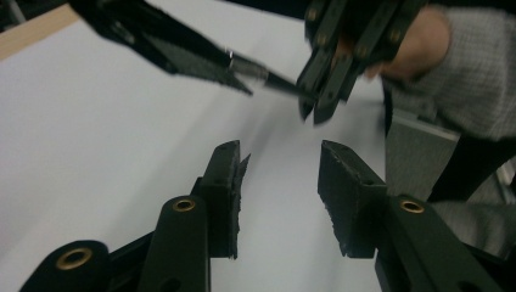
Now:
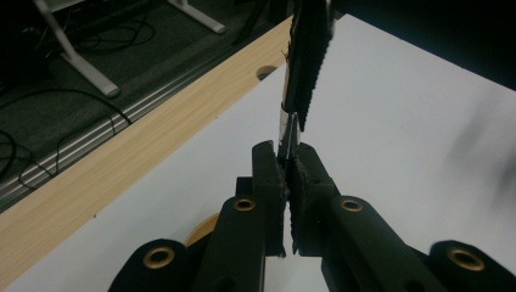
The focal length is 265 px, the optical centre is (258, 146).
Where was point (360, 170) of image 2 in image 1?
[147, 102]
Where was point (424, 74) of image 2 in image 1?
[226, 18]
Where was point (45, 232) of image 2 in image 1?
out of view
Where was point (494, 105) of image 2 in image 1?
[290, 33]
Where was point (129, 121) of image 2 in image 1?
out of view
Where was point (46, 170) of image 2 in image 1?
out of view
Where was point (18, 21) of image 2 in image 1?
out of view
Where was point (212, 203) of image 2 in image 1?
out of view
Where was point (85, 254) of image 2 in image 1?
out of view
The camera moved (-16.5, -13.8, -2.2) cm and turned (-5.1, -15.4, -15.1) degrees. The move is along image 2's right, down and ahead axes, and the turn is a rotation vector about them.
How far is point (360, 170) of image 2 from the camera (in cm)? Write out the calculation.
Same point in image 1: (147, 102)
Lens distortion: small
Without the rotation = (147, 102) rotated by (5.1, 15.4, 15.1) degrees = (239, 64)
Disparity in x = 239 - 360 = -121 px
Pixels from centre = 239 - 258 = -19 px
Depth = (focal length · move right - pixels from centre · move ahead) / disparity = (265 · (-16.5) - (-19) · (-2.2)) / (-121) = (-4372.5 - 41.8) / (-121) = -4414.3 / (-121) = 36.5 cm
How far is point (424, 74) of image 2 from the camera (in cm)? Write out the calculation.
Same point in image 1: (226, 18)
Lens distortion: small
Without the rotation = (226, 18) rotated by (5.1, 15.4, 15.1) degrees = (338, -10)
Disparity in x = 338 - 424 = -86 px
Pixels from centre = 338 - 258 = 80 px
Depth = (focal length · move right - pixels from centre · move ahead) / disparity = (265 · (-16.5) - 80 · (-2.2)) / (-86) = (-4372.5 - (-176)) / (-86) = -4196.5 / (-86) = 48.8 cm
